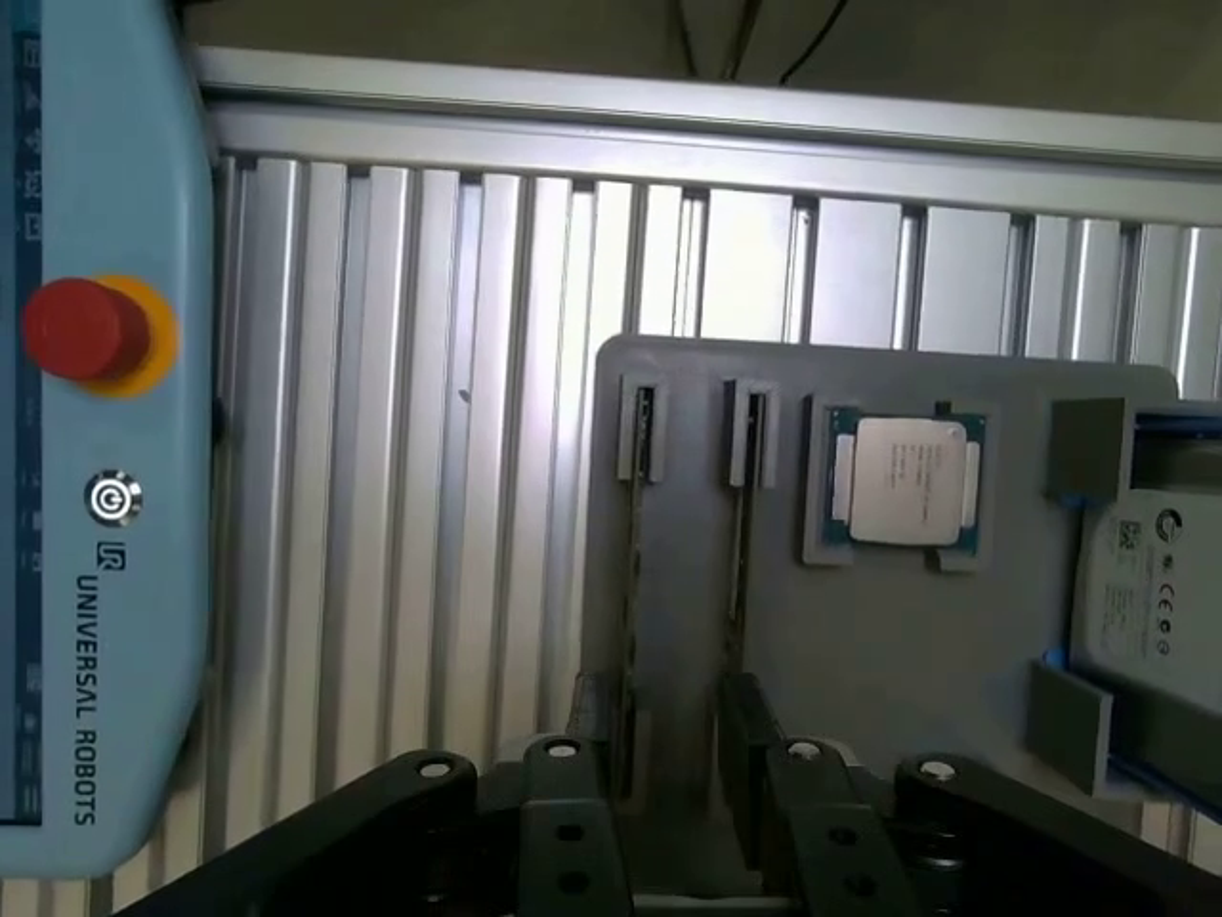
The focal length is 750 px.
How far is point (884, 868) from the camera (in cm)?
7.6
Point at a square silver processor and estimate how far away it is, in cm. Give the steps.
Location: (902, 488)
Edges: (835, 482), (967, 482)
Span in the image = 967 − 835 = 132 px
Real span ≈ 4.5 cm
Distance = focal length × real span / span in the image = 750 × 4.5 / 132 = 25.6 cm
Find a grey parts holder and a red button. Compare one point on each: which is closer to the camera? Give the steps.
Grey parts holder: pixel (898, 658), depth ≈ 26.7 cm
Red button: pixel (83, 329), depth ≈ 20.8 cm
Comparison: 20.8 < 26.7
Answer: red button
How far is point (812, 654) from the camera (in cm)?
26.6
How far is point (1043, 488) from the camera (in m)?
0.265
